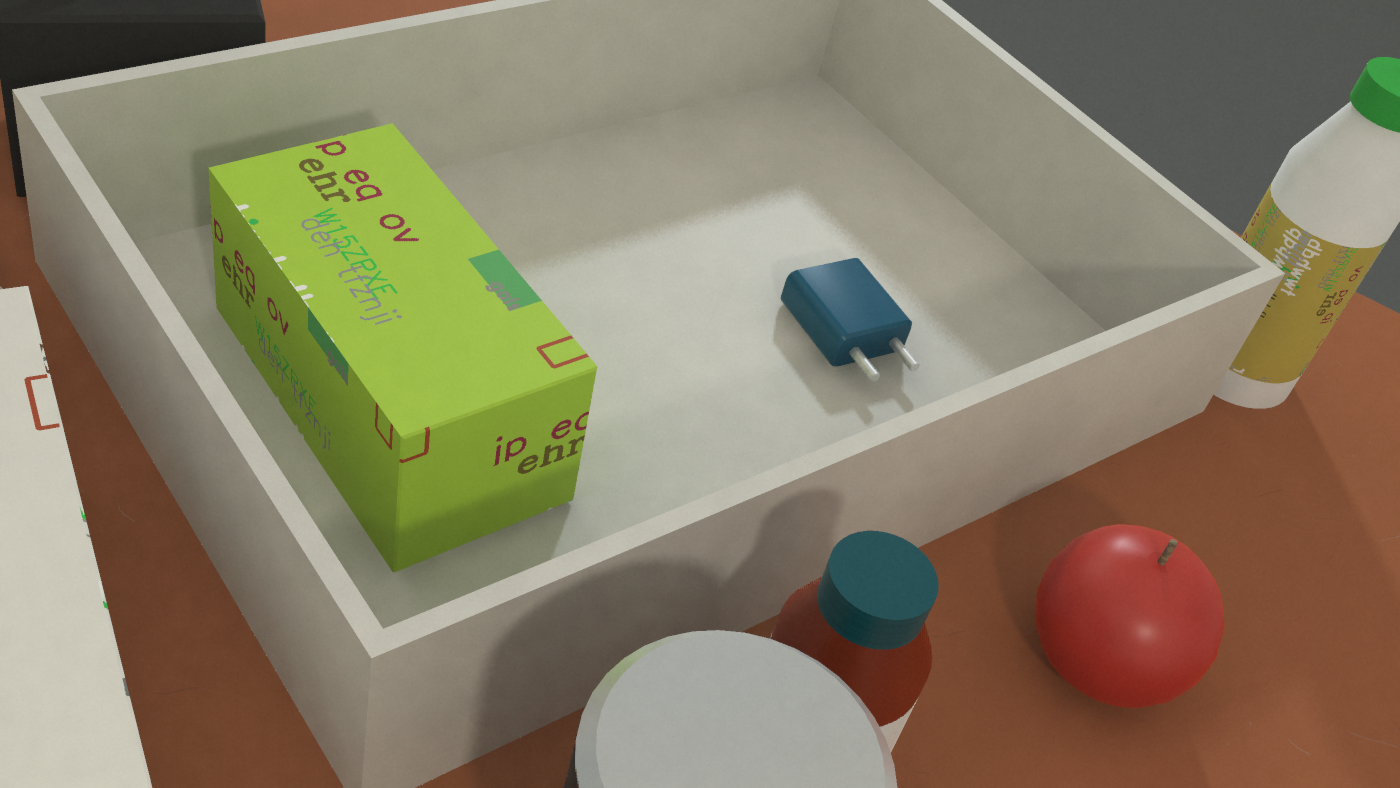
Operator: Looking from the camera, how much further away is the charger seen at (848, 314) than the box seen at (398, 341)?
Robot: The charger seen at (848, 314) is 126 millimetres farther back.
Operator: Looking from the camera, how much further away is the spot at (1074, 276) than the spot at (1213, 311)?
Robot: The spot at (1074, 276) is 95 millimetres farther back.
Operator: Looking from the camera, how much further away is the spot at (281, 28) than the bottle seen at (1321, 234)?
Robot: The spot at (281, 28) is 121 millimetres farther back.
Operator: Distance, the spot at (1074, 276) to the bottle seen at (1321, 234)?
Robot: Estimated: 109 millimetres.
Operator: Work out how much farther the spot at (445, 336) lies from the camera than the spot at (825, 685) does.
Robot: by 121 millimetres
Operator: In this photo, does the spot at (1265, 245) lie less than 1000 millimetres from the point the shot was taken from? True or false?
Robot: true
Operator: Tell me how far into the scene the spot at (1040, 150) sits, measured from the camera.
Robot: Approximately 658 millimetres.
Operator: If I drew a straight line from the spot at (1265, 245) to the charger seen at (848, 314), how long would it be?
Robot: roughly 165 millimetres
